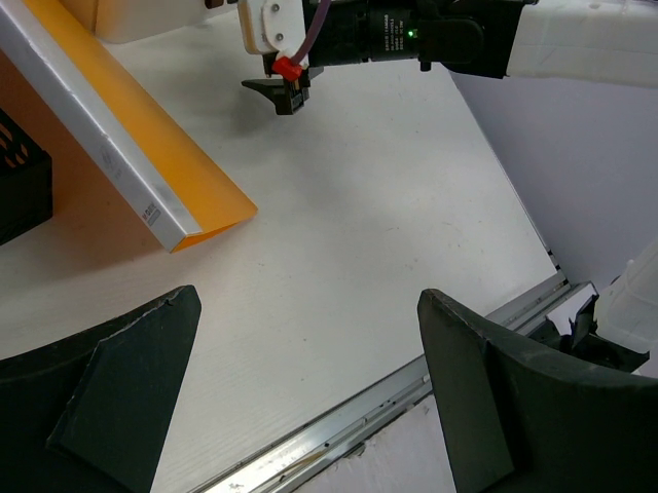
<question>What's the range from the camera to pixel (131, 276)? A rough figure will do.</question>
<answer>0.34 meters or so.</answer>
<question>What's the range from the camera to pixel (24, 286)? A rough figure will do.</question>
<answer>0.30 meters or so.</answer>
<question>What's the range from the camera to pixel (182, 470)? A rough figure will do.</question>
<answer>0.30 meters or so.</answer>
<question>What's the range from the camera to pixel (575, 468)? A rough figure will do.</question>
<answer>0.06 meters or so.</answer>
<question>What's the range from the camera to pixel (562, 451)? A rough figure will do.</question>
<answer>0.06 meters or so.</answer>
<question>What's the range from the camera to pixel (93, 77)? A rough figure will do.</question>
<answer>0.23 meters or so.</answer>
